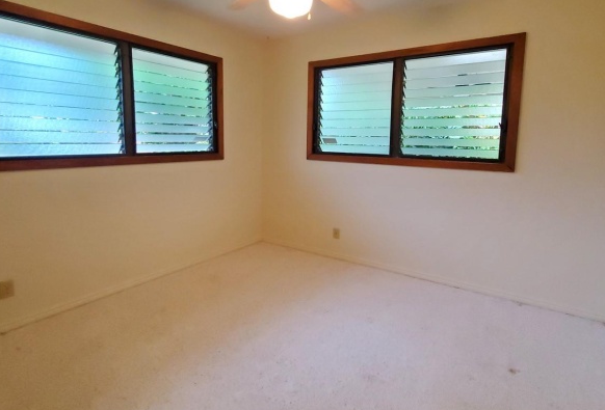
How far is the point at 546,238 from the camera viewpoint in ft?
8.28

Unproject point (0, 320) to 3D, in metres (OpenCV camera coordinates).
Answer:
(-1.93, 0.72, 2.19)

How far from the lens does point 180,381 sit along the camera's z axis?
5.90ft

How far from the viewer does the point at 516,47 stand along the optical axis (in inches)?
93.4

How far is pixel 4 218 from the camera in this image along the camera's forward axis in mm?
2106

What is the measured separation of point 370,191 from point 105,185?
2.31 metres

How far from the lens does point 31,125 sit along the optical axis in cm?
216

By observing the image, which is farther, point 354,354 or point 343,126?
point 343,126

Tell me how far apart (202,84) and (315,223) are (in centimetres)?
188

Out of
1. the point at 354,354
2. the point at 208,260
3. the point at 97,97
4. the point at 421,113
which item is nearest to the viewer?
the point at 354,354

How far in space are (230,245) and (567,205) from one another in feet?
10.0

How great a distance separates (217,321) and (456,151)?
2.32 metres

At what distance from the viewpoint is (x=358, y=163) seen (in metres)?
3.27

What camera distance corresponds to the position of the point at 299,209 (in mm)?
3762

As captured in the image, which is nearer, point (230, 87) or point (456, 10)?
point (456, 10)

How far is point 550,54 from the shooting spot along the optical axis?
2276mm

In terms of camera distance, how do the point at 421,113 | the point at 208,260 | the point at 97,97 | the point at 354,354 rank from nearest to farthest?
1. the point at 354,354
2. the point at 97,97
3. the point at 421,113
4. the point at 208,260

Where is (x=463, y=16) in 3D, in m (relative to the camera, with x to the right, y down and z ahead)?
(1.30, -1.54, 2.52)

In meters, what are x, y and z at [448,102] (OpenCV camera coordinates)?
(1.26, -0.90, 2.75)

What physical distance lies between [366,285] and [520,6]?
2505 millimetres

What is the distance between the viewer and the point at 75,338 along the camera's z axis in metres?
2.14

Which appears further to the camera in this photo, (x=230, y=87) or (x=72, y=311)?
(x=230, y=87)

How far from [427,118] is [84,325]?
10.1 ft
